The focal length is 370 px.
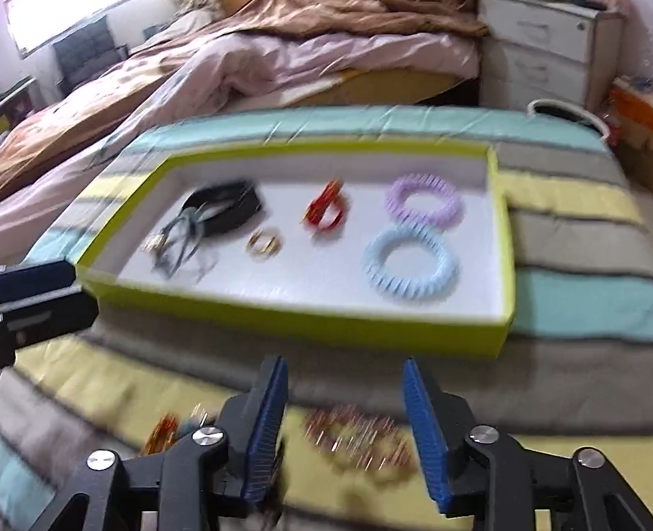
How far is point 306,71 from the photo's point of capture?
2.678ft

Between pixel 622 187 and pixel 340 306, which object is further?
pixel 622 187

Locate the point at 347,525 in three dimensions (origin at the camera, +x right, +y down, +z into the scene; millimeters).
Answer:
(8, 108, 125)

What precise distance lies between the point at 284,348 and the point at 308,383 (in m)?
0.025

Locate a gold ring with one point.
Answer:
[263, 242]

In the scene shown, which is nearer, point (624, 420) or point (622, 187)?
point (624, 420)

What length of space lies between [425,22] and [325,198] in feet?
3.275

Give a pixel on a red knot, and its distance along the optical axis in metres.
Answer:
(327,207), 0.240 metres

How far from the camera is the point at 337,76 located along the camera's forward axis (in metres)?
0.841

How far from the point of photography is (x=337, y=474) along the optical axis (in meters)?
0.142

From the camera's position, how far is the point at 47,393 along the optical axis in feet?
0.626

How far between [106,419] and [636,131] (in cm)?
142.3

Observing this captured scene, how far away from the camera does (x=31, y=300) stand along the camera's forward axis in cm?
11.3

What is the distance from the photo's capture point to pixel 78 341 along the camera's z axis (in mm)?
219

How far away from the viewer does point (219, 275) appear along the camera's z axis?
0.769ft

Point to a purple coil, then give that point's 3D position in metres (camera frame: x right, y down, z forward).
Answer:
(424, 196), at (0.070, -0.050, 0.253)

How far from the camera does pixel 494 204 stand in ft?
0.682

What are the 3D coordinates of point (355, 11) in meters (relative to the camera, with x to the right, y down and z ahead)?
(0.088, -0.874, 1.037)

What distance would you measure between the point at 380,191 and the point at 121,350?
0.698 ft

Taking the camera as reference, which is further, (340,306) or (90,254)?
(90,254)

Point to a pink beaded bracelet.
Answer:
(357, 440)

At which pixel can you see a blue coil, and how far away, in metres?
[411,264], 0.212 metres
